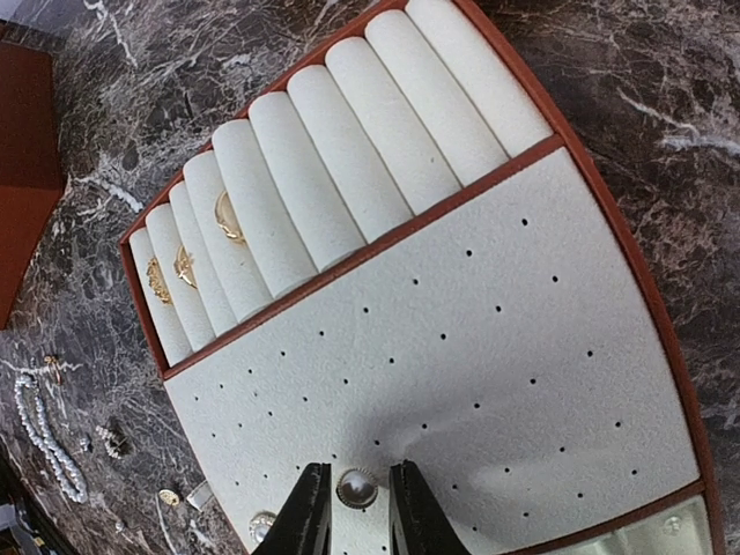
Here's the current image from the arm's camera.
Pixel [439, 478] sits 9cm from the camera.
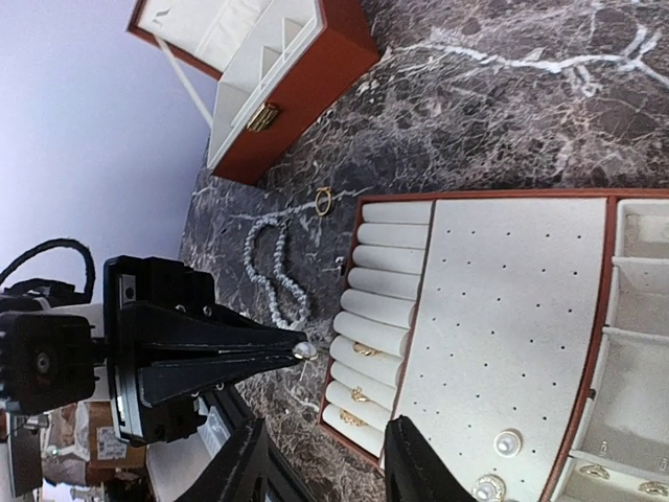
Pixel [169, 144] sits 69cm from the camera.
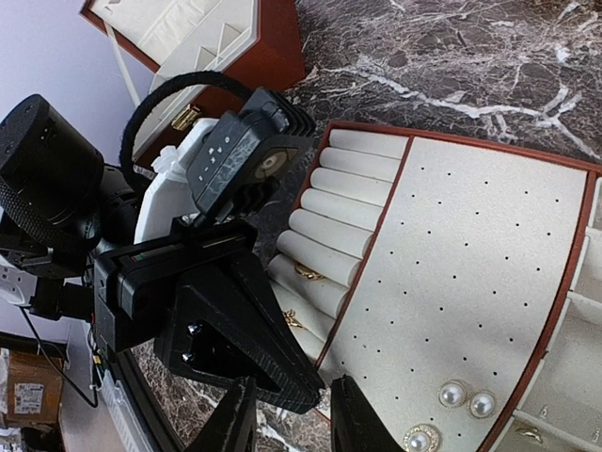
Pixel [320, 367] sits 15cm from the camera.
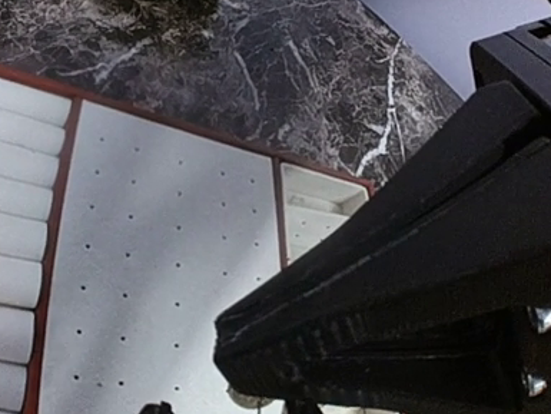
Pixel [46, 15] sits 21cm from the camera.
